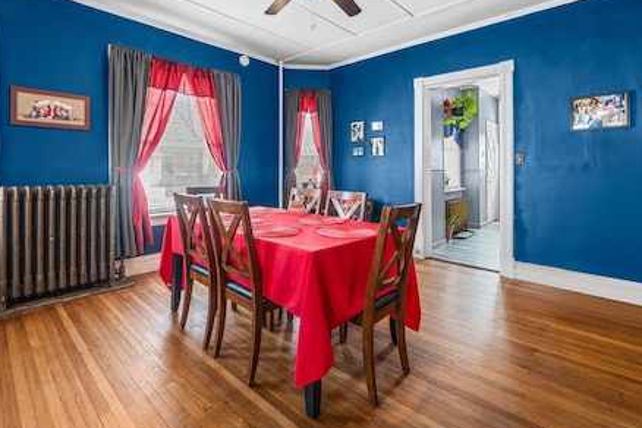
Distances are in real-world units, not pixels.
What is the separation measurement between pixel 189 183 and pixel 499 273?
3.73 m

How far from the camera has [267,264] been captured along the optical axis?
1.90m

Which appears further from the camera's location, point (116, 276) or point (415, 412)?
point (116, 276)

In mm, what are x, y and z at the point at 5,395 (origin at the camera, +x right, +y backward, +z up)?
(-1624, -1742, -909)

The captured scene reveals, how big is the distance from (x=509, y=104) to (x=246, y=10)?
292cm

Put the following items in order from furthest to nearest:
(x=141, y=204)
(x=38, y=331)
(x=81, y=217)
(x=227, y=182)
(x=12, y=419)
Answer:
(x=227, y=182)
(x=141, y=204)
(x=81, y=217)
(x=38, y=331)
(x=12, y=419)

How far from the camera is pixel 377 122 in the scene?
4753 mm

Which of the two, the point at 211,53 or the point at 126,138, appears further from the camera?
the point at 211,53

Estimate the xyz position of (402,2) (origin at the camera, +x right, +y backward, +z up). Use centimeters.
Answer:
(78, -315, 208)

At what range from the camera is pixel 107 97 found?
319 centimetres

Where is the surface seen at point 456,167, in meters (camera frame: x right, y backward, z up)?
(2.52, -6.61, 0.94)

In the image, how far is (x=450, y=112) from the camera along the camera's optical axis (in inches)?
229

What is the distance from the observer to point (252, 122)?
4.68 meters

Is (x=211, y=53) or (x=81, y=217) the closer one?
(x=81, y=217)

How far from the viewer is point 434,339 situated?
2.54 meters

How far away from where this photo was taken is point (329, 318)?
67.7 inches

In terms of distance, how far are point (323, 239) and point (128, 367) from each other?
4.51 ft

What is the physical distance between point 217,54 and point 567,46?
3.82m

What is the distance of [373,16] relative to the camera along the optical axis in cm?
346

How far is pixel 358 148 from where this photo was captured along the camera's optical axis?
5010 mm

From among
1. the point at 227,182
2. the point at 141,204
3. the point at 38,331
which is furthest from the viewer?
the point at 227,182

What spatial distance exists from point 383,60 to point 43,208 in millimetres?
4258

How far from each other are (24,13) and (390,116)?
13.4 ft
